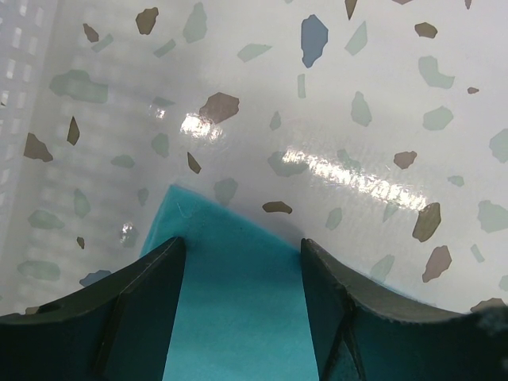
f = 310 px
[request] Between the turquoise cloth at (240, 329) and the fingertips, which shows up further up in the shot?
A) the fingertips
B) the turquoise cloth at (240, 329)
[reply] A
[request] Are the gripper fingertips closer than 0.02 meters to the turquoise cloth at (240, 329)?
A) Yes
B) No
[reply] B
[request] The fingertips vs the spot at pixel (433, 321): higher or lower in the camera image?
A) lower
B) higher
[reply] B
